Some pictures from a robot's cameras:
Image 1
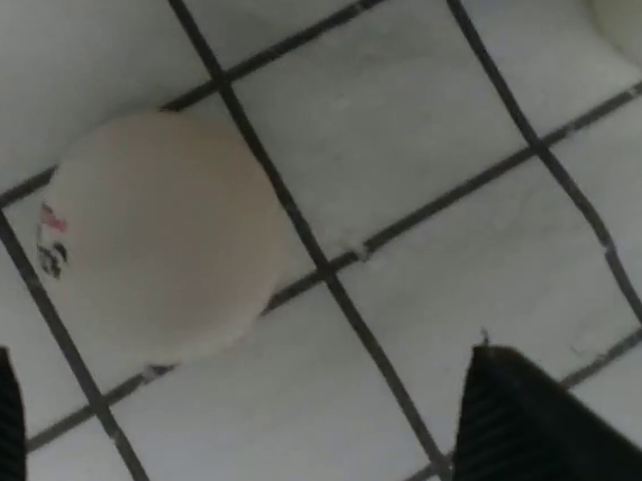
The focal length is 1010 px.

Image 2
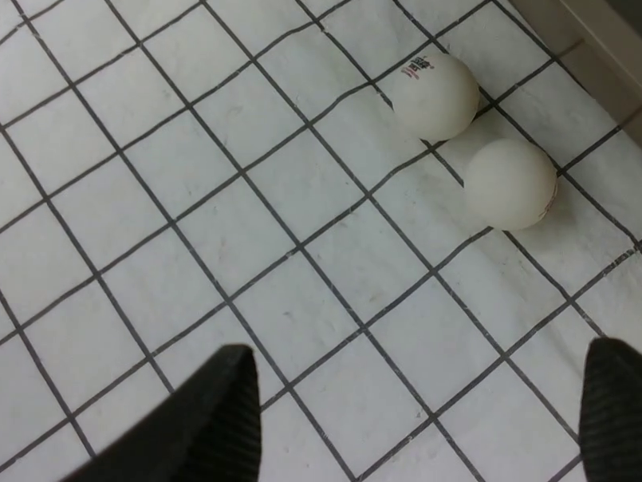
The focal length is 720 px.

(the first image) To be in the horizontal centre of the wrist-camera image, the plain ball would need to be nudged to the right.
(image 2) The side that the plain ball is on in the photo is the right.
